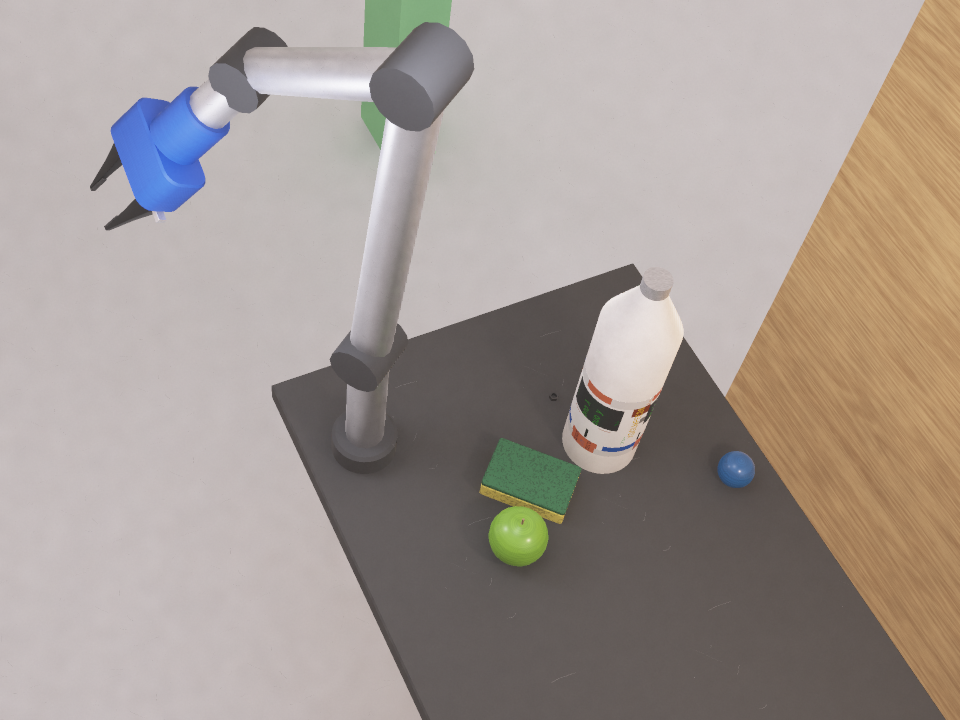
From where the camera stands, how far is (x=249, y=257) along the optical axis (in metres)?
2.569

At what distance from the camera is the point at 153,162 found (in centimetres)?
121.8

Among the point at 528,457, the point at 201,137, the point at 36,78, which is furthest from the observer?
the point at 36,78

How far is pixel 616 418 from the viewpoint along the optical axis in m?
1.324

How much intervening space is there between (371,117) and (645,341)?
167.5 centimetres

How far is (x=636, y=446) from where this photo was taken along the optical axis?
140.8 centimetres

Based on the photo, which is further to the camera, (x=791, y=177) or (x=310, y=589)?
(x=791, y=177)

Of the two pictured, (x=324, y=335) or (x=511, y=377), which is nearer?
(x=511, y=377)

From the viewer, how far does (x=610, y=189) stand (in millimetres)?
2788

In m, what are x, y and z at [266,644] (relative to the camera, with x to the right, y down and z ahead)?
(-0.366, 0.488, 2.105)

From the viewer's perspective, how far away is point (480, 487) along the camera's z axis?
1382 mm

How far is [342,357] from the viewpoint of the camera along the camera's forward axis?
4.014ft

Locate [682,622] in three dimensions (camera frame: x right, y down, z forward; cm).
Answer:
(21.9, 28.4, 133.0)

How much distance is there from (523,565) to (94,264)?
1515mm

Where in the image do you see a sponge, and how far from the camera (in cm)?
[530, 480], 137.7 cm

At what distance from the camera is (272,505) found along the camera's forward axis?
2254 millimetres

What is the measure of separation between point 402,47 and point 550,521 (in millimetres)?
644

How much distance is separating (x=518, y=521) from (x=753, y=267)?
1.546 m
